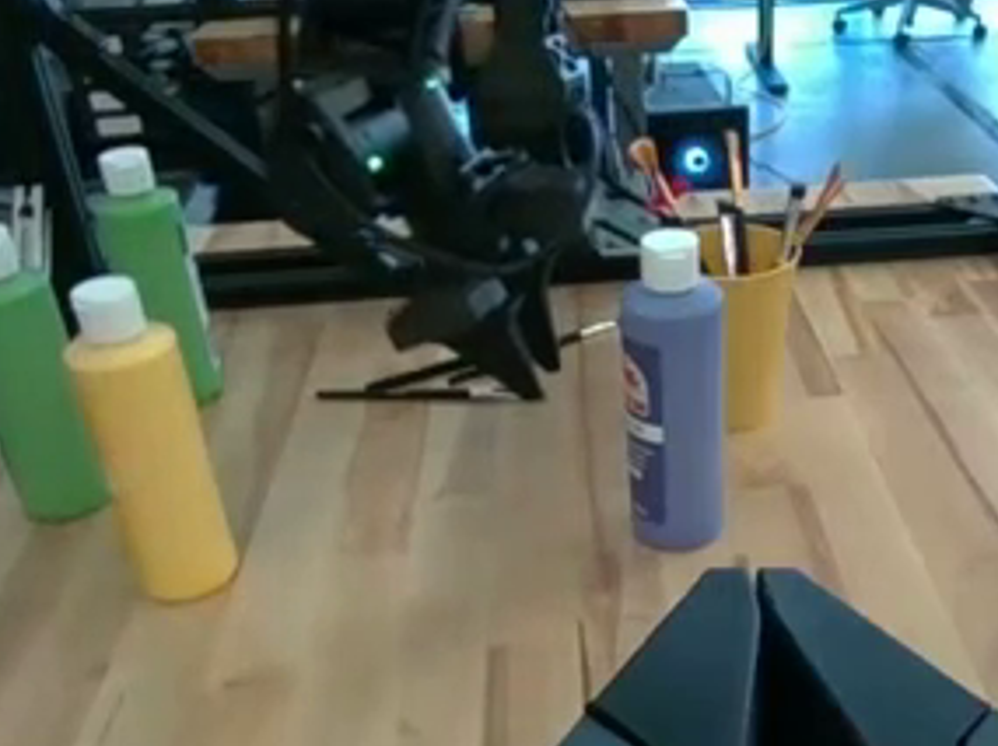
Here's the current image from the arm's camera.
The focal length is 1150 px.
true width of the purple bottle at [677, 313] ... 4.6 cm
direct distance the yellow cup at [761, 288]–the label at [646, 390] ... 12.4 cm
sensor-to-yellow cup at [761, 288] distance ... 64.0 cm
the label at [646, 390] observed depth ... 55.1 cm
